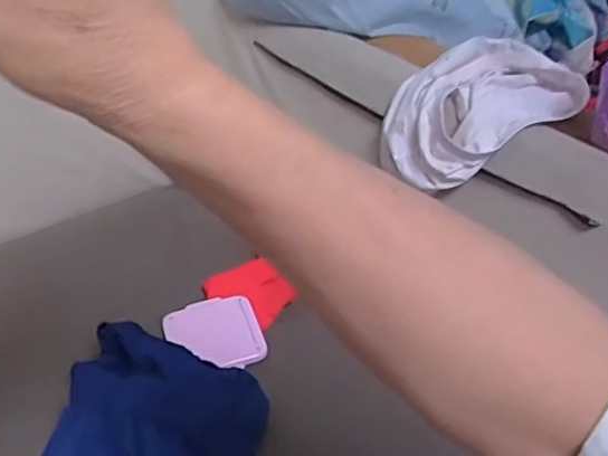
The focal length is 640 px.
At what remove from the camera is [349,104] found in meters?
0.826

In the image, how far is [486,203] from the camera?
0.718m

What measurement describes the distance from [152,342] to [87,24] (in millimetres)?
532

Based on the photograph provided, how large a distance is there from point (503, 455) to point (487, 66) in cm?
60.6

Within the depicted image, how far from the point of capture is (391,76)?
0.797m

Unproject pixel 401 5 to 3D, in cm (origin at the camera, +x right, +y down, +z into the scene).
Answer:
(13.2, -30.0, 86.2)

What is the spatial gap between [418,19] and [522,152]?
264mm

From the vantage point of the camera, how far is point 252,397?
0.625m

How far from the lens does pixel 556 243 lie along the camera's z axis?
664mm

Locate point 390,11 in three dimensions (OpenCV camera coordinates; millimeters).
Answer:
(117, -293, 867)

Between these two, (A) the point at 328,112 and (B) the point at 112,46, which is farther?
(A) the point at 328,112

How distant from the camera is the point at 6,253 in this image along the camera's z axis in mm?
943

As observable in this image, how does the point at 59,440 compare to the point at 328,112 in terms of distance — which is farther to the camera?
the point at 328,112

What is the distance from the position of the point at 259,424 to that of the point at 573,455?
413 mm

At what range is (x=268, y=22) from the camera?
920 millimetres

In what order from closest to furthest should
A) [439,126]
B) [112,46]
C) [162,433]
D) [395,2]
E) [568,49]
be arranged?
[112,46], [162,433], [439,126], [395,2], [568,49]

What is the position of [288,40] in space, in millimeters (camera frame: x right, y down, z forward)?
(-21, -264, 904)

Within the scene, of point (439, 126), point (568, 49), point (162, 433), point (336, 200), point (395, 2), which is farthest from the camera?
point (568, 49)

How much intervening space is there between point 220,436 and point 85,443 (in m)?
0.123

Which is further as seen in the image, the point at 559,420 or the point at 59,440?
the point at 59,440

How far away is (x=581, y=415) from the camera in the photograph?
0.229 m

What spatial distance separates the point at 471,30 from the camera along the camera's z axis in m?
0.916

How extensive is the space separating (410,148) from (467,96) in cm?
8.2
